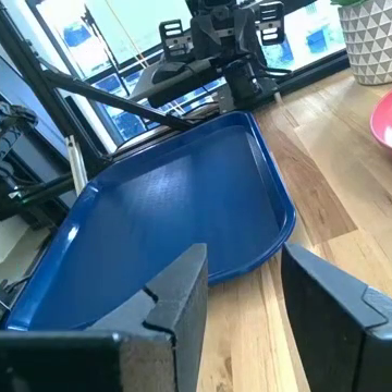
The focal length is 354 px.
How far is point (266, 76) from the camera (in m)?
0.728
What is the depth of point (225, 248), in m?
0.387
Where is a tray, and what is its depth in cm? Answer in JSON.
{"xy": [175, 229], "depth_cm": 46.3}
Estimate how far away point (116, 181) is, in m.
0.707
